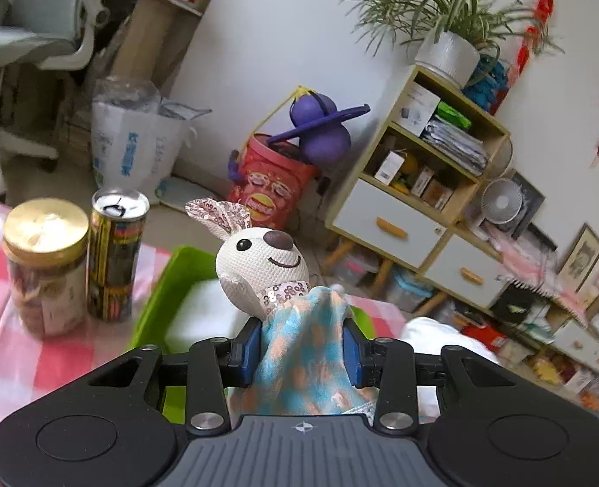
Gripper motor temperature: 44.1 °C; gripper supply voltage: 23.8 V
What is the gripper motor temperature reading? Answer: 44.1 °C
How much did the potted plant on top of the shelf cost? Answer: Can't tell from the photo.
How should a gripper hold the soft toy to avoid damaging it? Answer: Gently, by its body, without pulling the ears.
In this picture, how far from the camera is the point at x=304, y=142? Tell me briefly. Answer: 99.9 cm from the camera.
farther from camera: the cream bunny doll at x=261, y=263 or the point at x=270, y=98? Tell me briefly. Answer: The point at x=270, y=98 lies farther out.
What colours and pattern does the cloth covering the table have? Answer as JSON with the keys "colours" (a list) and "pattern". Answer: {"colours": ["pink", "white"], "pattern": "checked"}
